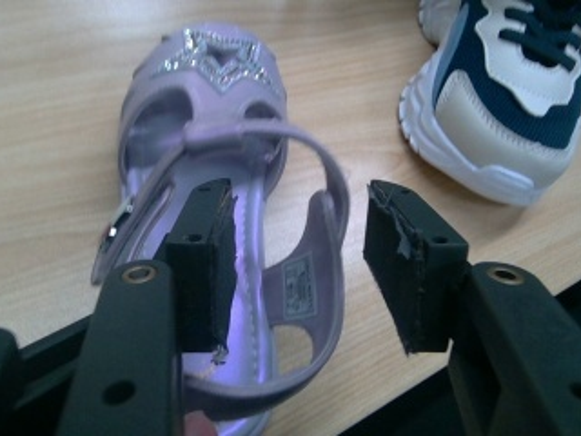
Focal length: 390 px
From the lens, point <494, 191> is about 19 centimetres away.
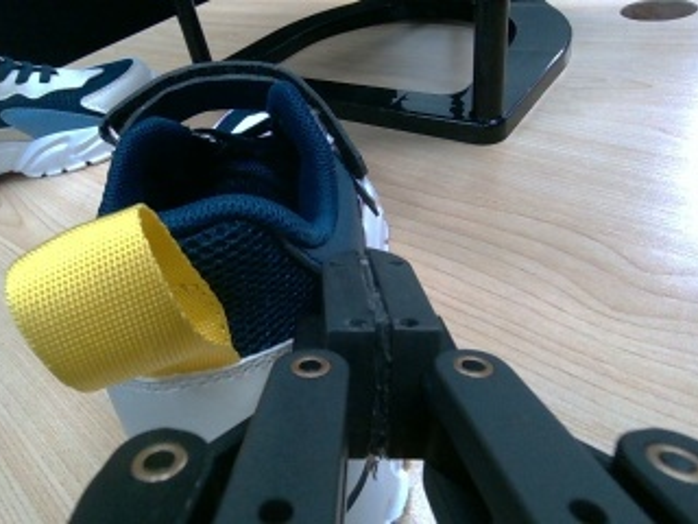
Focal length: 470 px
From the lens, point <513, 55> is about 33 centimetres away.
